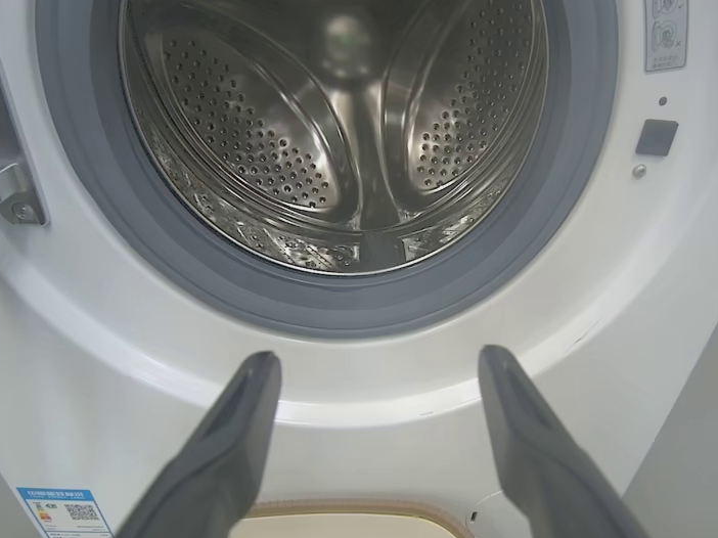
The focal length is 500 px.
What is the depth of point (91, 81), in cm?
26.3
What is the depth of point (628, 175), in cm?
32.1
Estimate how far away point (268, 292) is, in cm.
36.4
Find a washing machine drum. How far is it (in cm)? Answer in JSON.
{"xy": [331, 121], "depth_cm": 60.4}
